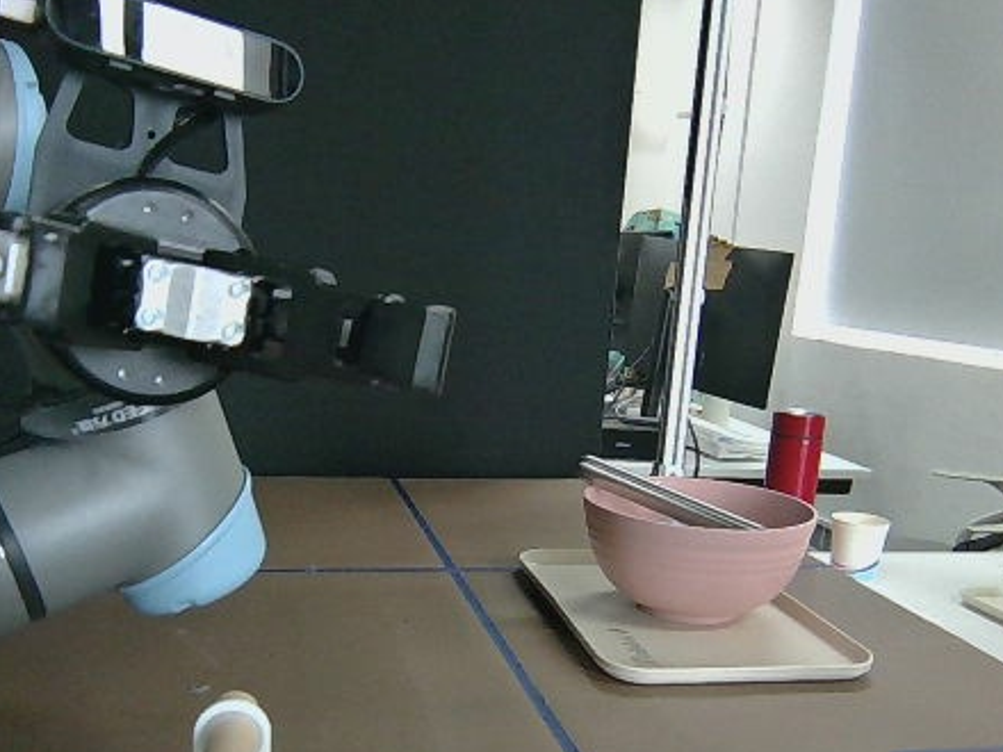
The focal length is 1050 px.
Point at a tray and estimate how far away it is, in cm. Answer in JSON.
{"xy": [783, 643], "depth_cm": 85.0}
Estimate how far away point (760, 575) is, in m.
0.838
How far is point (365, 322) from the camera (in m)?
0.360
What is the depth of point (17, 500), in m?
0.409
